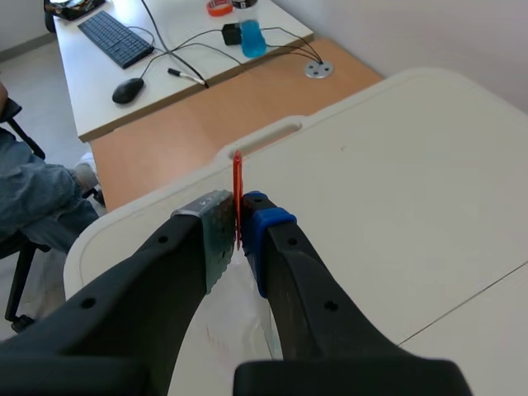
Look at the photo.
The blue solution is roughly 5.9 cm across.
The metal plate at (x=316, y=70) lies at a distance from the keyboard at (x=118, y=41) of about 65.6 cm.
